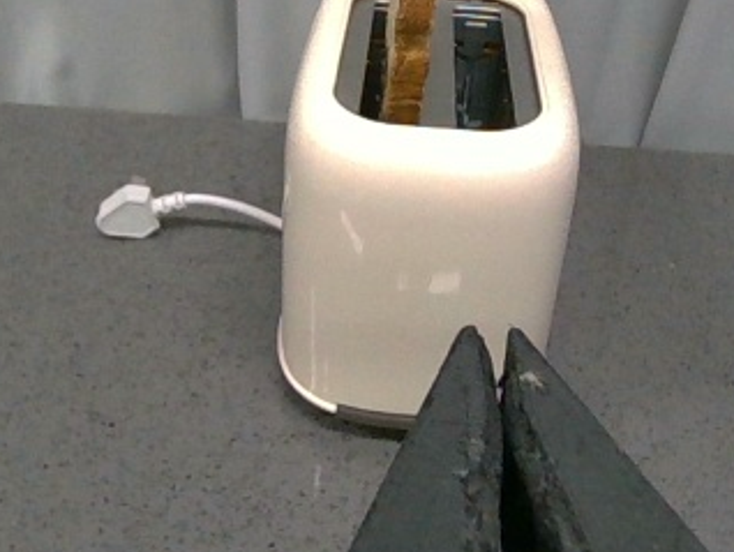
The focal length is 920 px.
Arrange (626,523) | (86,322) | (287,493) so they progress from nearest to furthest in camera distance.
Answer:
(626,523)
(287,493)
(86,322)

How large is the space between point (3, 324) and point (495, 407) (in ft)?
1.57

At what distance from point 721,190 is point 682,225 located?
0.06 m

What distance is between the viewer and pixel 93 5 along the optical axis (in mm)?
661

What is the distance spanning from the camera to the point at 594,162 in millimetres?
671

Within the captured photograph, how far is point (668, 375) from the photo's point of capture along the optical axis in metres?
0.50

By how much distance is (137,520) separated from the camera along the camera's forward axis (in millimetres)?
419

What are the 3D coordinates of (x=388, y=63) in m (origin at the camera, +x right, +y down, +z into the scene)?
(0.009, -0.088, 0.375)

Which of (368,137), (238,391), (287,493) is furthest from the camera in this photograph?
(238,391)

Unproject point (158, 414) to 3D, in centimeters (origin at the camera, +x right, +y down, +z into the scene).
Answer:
(-10.3, 6.8, 46.7)

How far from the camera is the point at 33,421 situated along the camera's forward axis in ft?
1.51

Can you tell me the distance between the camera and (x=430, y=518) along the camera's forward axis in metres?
0.07

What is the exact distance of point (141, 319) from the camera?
51.9 cm

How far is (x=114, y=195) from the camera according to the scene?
572mm

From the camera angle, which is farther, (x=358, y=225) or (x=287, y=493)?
(x=287, y=493)

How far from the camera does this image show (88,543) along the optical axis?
40.9 centimetres

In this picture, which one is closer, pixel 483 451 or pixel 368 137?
pixel 483 451

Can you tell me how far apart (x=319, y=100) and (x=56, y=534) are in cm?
21.9

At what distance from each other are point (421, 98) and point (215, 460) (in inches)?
7.79

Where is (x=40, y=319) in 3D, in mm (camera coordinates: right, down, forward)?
(-180, 24, 517)

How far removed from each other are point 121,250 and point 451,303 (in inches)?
9.93

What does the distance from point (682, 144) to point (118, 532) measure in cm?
48.5

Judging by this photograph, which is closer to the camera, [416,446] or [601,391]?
[416,446]
